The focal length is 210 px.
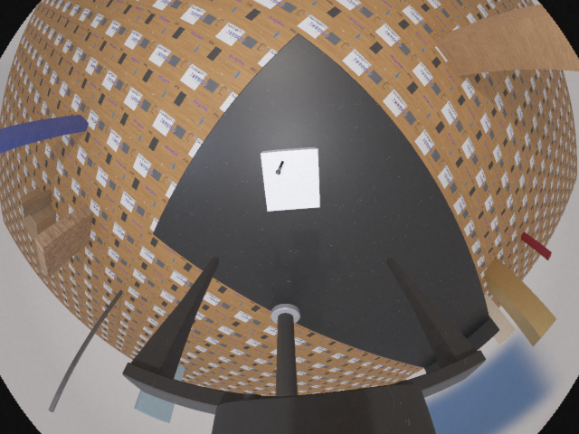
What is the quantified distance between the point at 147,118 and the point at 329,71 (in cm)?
118.3

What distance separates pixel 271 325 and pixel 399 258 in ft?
5.01

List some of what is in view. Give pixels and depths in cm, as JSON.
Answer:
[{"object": "bolt", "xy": [280, 168], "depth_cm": 36.7}]

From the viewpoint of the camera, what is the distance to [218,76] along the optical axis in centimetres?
89.3

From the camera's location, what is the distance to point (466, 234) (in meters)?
1.36

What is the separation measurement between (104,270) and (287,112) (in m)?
2.31

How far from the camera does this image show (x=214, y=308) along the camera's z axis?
1.59 metres

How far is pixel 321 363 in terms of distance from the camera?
6.831 feet

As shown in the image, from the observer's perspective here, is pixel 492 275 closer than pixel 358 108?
No

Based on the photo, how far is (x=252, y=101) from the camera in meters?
0.36

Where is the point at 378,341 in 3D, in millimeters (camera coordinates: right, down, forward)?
(381, 532, 708)

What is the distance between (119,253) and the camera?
1357 mm

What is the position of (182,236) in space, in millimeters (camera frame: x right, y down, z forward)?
(-275, 50, 476)

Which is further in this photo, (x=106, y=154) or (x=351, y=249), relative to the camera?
(x=106, y=154)

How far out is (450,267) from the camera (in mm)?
553

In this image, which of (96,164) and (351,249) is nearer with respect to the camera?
(351,249)

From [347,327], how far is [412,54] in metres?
1.51

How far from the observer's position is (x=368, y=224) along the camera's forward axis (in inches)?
18.62
